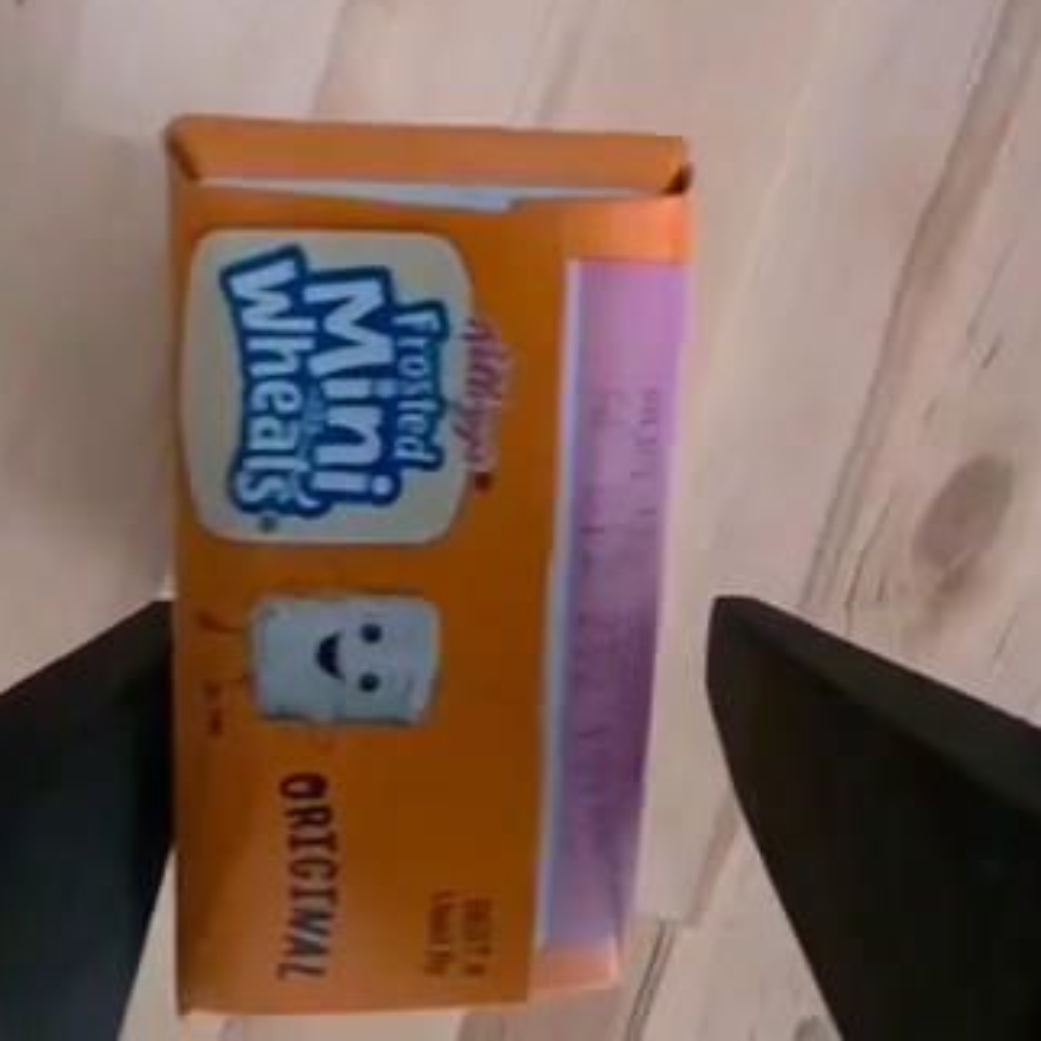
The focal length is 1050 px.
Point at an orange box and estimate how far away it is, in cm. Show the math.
Location: (428, 269)
Edges: (176, 564), (657, 564)
Span in pixels = 657 - 176 = 481 px
Physical span: about 3.6 cm
Distance = focal length * physical span / span in pixels = 1050 * 3.6 / 481 = 7.9 cm
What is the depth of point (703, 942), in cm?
22.7
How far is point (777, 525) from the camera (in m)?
0.215
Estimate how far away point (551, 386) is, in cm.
7.4
